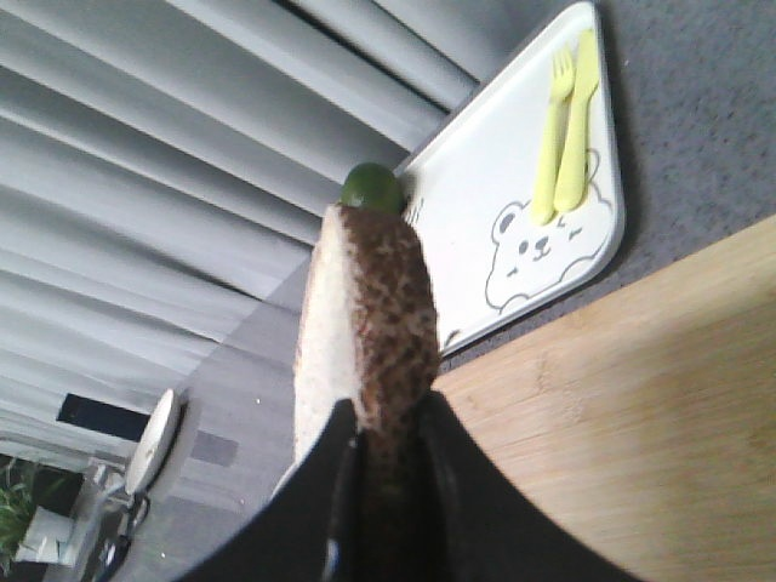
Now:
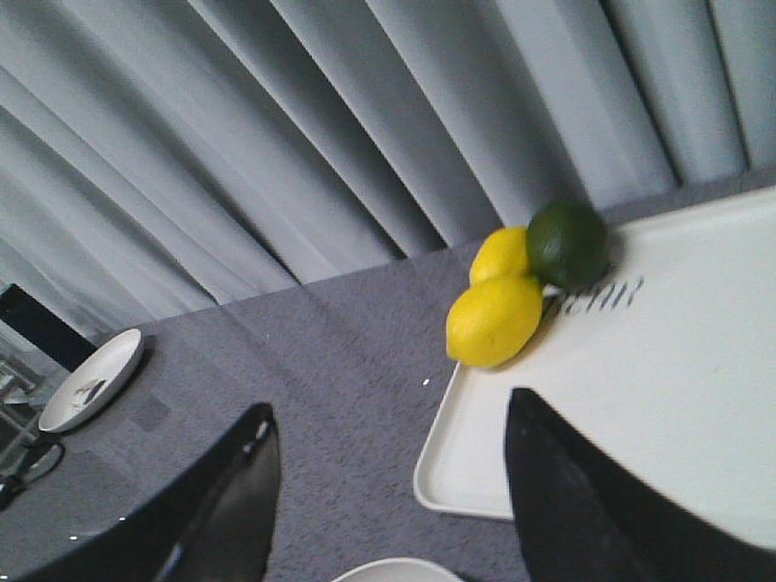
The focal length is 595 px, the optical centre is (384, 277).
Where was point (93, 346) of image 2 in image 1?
[148, 415]
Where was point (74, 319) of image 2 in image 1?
[131, 402]
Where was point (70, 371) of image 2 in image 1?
[138, 442]
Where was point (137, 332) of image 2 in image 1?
[170, 391]
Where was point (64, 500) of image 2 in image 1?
[154, 534]
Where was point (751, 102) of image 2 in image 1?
[446, 39]
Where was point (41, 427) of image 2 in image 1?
[128, 491]
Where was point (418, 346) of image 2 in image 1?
hidden
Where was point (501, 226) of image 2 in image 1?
hidden
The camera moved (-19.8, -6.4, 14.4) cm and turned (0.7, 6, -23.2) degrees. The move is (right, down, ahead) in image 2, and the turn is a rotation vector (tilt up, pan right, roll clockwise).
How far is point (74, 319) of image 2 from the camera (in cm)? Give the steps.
Same point in image 1: (131, 402)
Lens distortion: small
Without the rotation = (131, 402) rotated by (-0.7, -6, 23.2) degrees = (22, 287)
Shift in x = 22 - 74 = -52 px
Pixels from centre = 22 - 384 = -362 px
Depth = (focal length * move right - pixels from centre * move ahead) / shift = (595 * (-19.8) - (-362) * 14.4) / (-52) = (-11781 - (-5212.8)) / (-52) = -6568.2 / (-52) = 126.3 cm
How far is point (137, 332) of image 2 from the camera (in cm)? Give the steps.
Same point in image 1: (170, 391)
Lens distortion: small
Without the rotation = (170, 391) rotated by (-0.7, -6, 23.2) degrees = (67, 293)
Shift in x = 67 - 137 = -70 px
Pixels from centre = 67 - 384 = -317 px
Depth = (focal length * move right - pixels from centre * move ahead) / shift = (595 * (-19.8) - (-317) * 14.4) / (-70) = (-11781 - (-4564.8)) / (-70) = -7216.2 / (-70) = 103.1 cm
